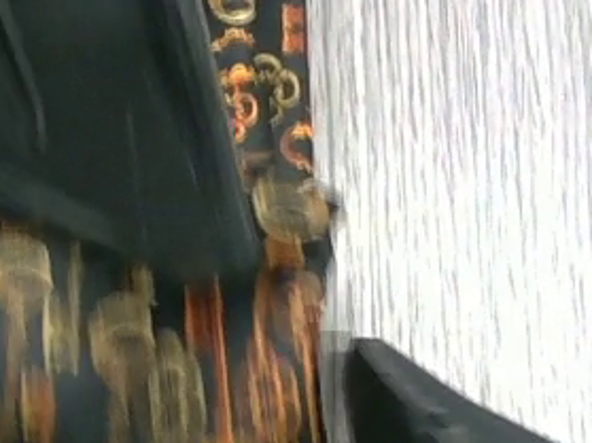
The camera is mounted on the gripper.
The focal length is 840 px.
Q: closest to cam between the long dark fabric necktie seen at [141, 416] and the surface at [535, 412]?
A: the long dark fabric necktie seen at [141, 416]
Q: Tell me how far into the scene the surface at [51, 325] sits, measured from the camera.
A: ~0.112m
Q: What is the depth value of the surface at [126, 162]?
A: ~0.099m
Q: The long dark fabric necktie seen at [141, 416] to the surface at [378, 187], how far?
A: ~0.066m
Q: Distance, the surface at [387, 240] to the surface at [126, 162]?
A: ~0.070m
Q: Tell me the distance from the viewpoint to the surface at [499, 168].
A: ~0.161m
